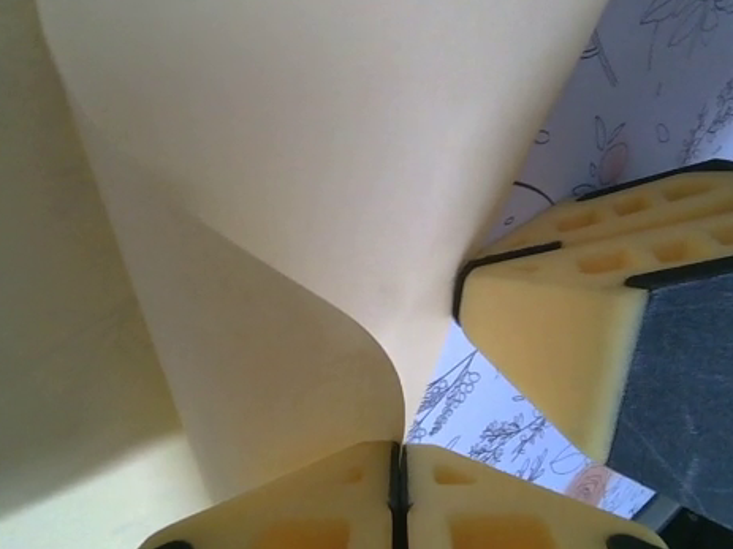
Assess if the spot at pixel (554, 0) is at a larger distance from the camera than the spot at pixel (192, 117). (yes/no)
Answer: Yes
Assess if the spot at pixel (124, 230) is at a larger distance from the camera than the spot at pixel (508, 304). (yes/no)
Answer: No
Assess if the spot at pixel (41, 68) is at a larger distance from the camera than the spot at pixel (364, 154). (yes/no)
Answer: No
